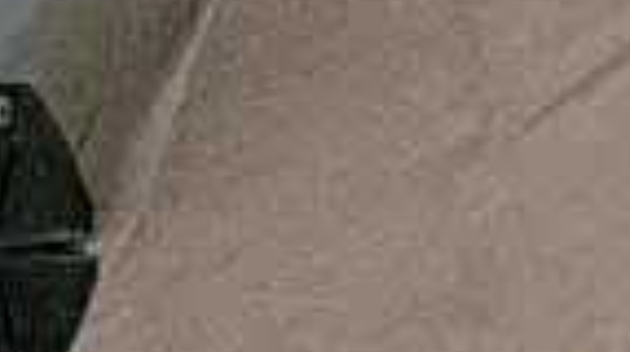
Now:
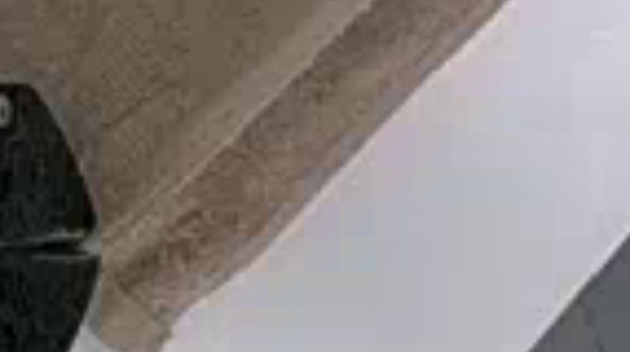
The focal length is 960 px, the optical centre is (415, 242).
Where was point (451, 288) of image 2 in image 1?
out of view
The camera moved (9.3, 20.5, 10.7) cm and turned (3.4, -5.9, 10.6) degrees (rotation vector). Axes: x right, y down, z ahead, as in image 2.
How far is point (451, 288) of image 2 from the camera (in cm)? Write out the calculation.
In image 1: out of view, so can't triangulate
Depth ~ 35.6 cm
